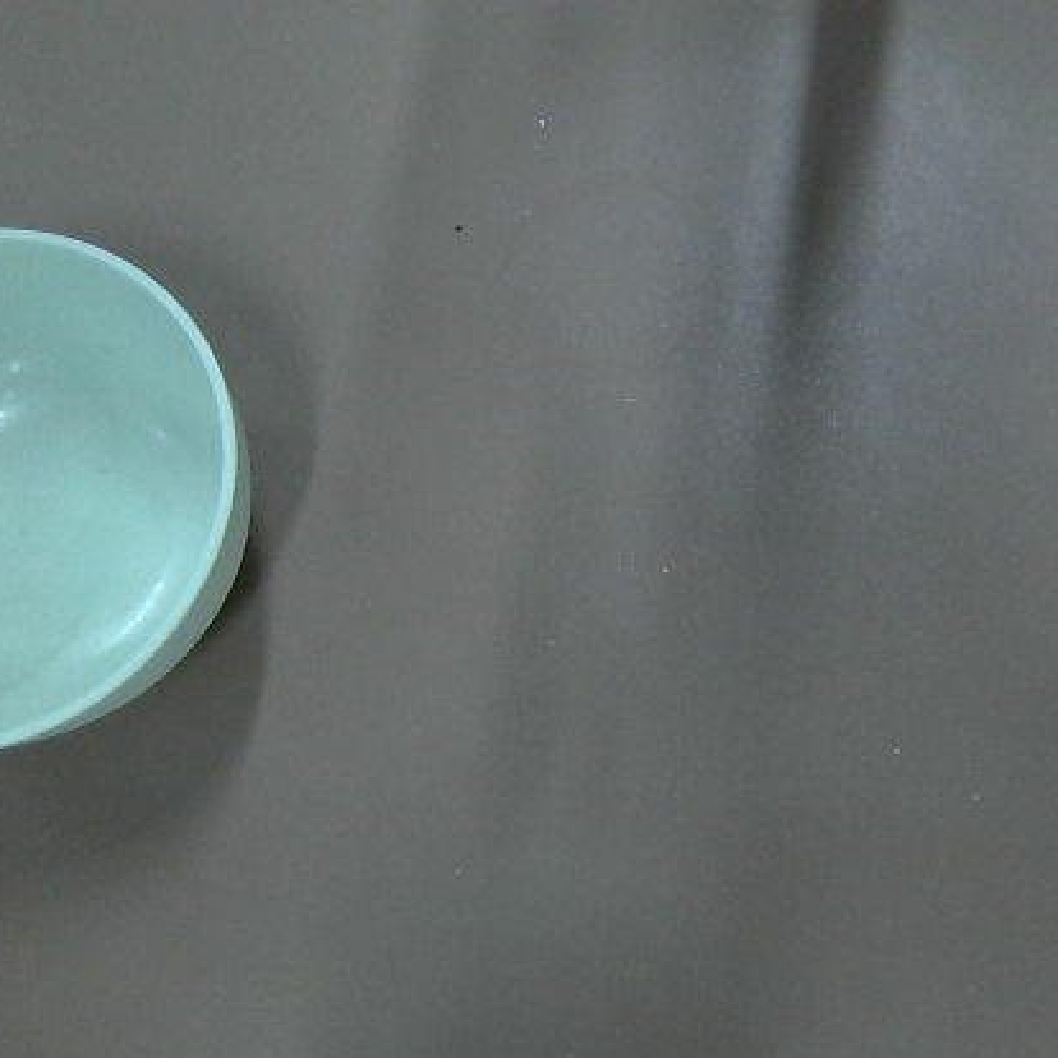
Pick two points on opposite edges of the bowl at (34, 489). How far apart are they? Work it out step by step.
Physical size ~ 12.7 cm
Edges: (66, 236), (66, 732)
Size in pixels = 732 - 236 = 496 px
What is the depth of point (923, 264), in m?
0.36
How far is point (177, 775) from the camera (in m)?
0.33
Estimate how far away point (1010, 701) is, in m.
0.33
